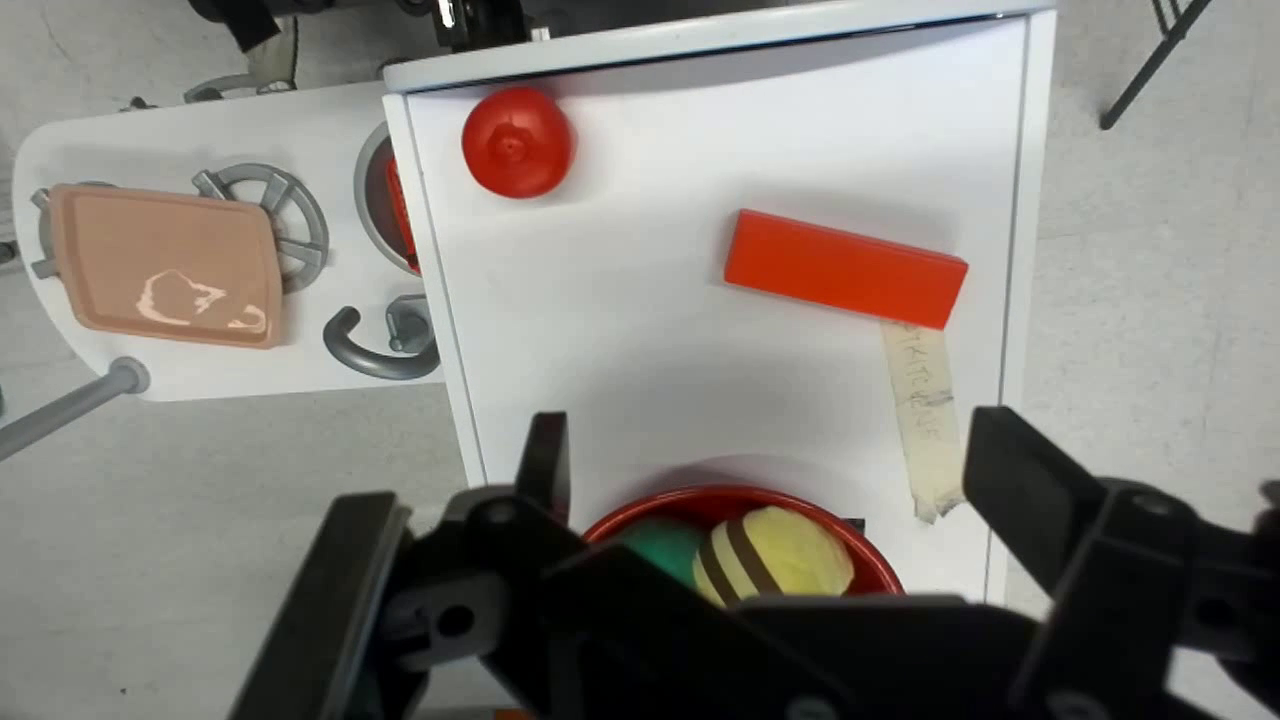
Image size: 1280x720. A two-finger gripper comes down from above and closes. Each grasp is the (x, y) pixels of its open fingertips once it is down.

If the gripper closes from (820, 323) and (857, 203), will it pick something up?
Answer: Yes

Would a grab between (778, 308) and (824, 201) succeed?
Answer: Yes

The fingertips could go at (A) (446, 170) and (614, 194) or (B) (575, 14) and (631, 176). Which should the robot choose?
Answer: A

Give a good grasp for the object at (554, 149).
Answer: [[502, 60], [560, 215]]

